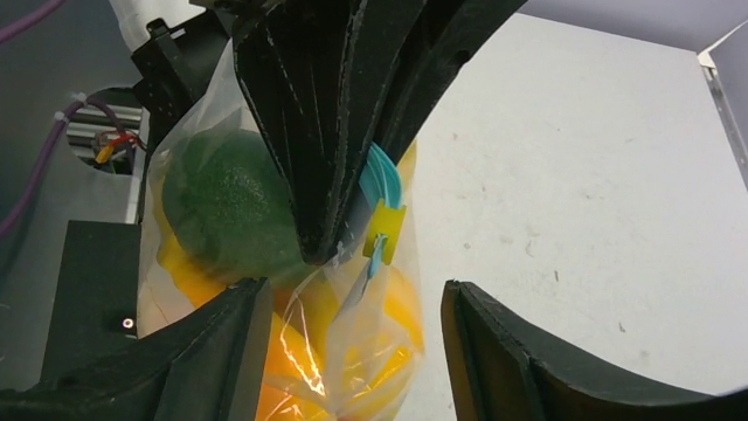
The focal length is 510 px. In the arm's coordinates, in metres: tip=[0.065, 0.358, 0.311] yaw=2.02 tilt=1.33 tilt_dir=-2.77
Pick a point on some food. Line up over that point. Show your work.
Food: at (226, 194)
Spot straight below the gripper: (355, 290)
Error right in the image ≈ -0.040 m
Error up in the image ≈ 0.045 m
Image right, in the arm's axes = (cos(yaw), sin(yaw)) = (cos(2.02), sin(2.02)) = (-0.434, 0.901)
Image up, in the arm's axes = (-sin(yaw), cos(yaw)) = (-0.901, -0.434)
Move = error right × image right + error up × image up = -0.040 × (-0.434, 0.901) + 0.045 × (-0.901, -0.434) = (-0.023, -0.056) m
Goal = tip + move = (0.065, 0.358) + (-0.023, -0.056) = (0.042, 0.302) m
Distance to move = √((-0.023)² + (-0.056)²) = 0.061 m
Lined up before the move (within 0.02 m)? 0.061 ≥ 0.02, so no
